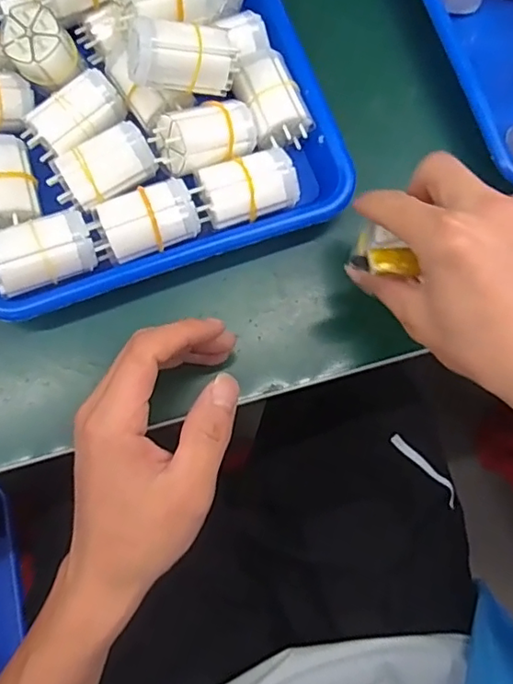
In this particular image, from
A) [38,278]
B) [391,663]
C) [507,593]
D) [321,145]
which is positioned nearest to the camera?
[38,278]

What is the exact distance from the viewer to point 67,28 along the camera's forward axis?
35.4 cm

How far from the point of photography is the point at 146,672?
447 millimetres

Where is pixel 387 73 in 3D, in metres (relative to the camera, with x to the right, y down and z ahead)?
(0.094, -0.195, 0.391)

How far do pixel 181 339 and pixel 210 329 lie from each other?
1.8 cm

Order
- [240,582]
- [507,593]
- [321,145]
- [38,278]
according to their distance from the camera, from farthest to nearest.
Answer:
[507,593] > [240,582] > [321,145] > [38,278]

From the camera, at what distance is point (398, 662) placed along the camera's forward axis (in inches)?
16.63

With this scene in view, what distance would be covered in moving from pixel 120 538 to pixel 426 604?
0.274 m

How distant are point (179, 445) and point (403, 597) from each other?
24.7 centimetres

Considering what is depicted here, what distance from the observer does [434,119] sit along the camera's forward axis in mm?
389

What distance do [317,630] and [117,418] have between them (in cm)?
25.7

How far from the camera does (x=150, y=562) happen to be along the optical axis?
0.283 metres

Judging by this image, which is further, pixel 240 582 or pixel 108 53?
pixel 240 582

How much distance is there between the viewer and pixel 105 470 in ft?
0.894

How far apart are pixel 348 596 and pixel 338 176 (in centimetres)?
30.0

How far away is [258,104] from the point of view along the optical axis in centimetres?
34.3

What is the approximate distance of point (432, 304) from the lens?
26.6 centimetres

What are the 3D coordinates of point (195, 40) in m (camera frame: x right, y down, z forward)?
(-0.035, -0.173, 0.304)

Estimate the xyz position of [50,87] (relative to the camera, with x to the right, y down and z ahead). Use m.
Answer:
(-0.135, -0.166, 0.346)

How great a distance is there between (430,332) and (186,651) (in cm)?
32.3

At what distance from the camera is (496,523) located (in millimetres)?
1078

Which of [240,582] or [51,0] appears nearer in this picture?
[51,0]
